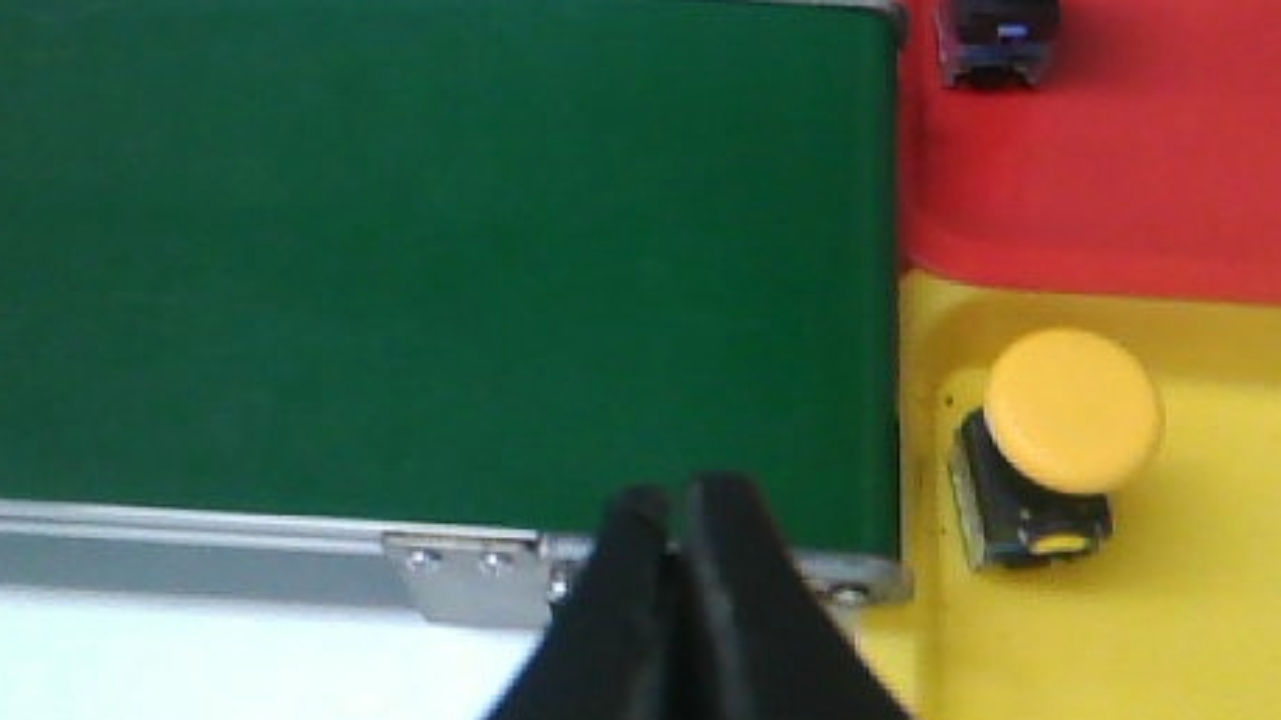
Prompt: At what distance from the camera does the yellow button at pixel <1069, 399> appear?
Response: Around 298 millimeters.

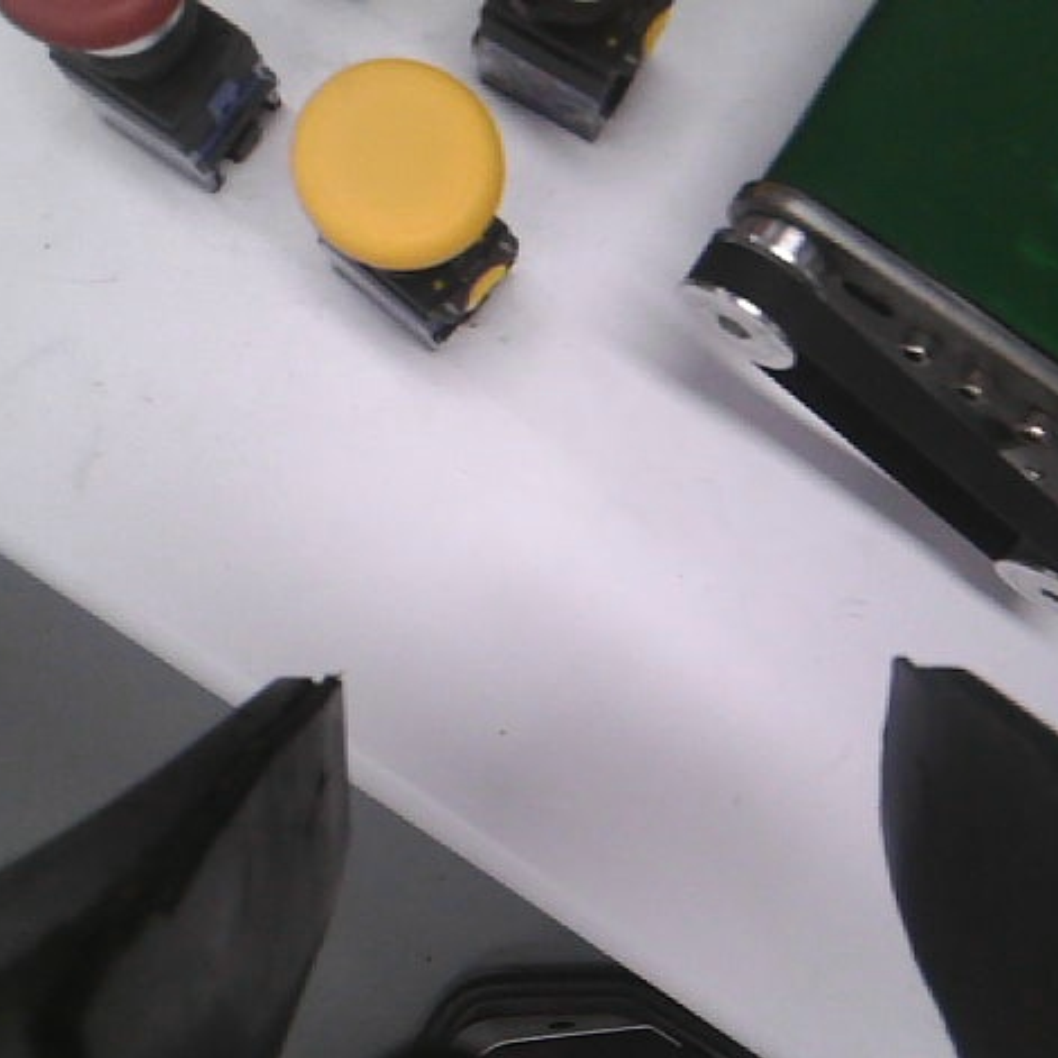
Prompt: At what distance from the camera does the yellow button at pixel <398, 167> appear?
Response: Around 200 millimeters.

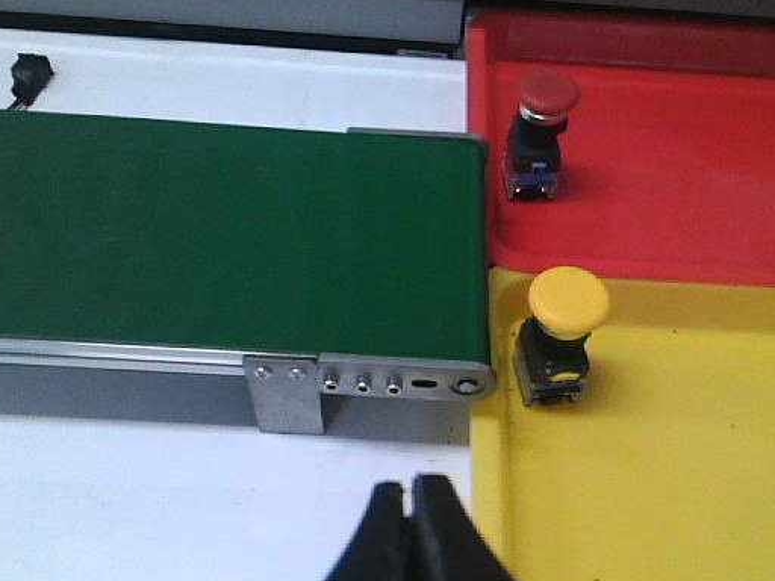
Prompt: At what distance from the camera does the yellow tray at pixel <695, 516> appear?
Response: Around 362 millimeters.

